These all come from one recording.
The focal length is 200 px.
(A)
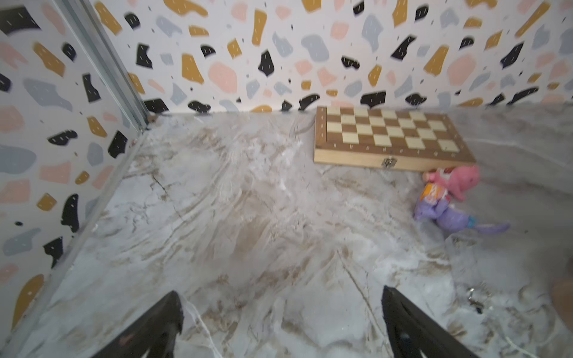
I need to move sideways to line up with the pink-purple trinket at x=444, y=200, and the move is 199 mm to the right.
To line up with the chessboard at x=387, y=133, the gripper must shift right.
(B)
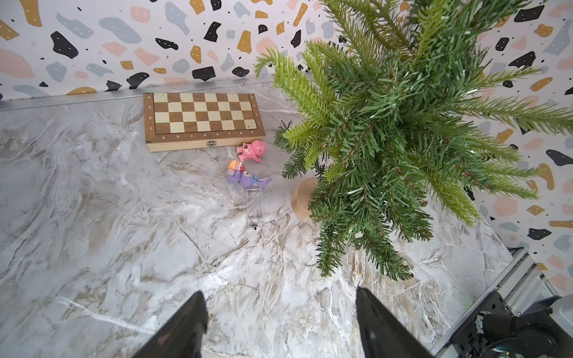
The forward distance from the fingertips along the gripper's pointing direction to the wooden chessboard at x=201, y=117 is 388 mm.
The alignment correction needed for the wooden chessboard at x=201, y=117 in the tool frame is 175 mm to the left and 18 mm up.
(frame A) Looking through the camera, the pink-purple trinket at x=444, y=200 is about 248 mm away.
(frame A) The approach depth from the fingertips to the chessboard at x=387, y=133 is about 273 mm.
